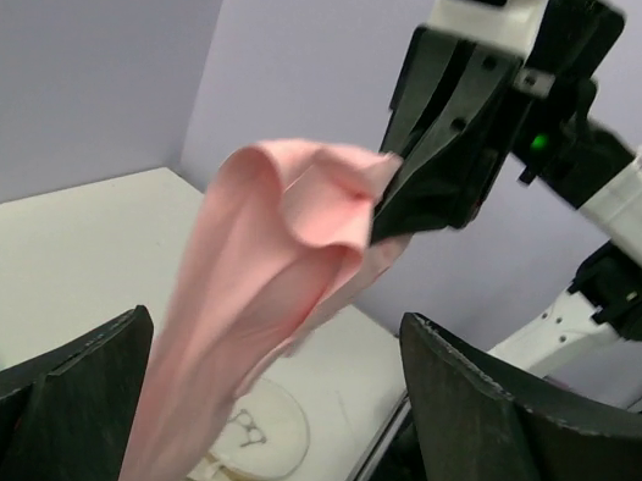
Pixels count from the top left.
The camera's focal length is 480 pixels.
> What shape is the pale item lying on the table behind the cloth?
It is round, like a disc.
> distance from camera to the point at x=271, y=272? No need to be exact. Tell me briefly.
Estimated at 20 cm.
> distance the point at x=271, y=272 and the surface at x=346, y=175
No need to be exact. Tell me briefly.
My estimate is 5 cm.
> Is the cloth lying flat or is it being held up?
It is being held up, with its top bunched and curled over.
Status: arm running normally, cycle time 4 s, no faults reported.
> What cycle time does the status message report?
4 s
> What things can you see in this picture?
I can see a pink cloth, a robot arm with a black gripper, a white table, a pale round item on the table, and two dark gripper fingers at the edges.
> How far back from the lens is the surface at x=151, y=266? No need to be exact. Tell me briefly.
Looks like 80 cm.
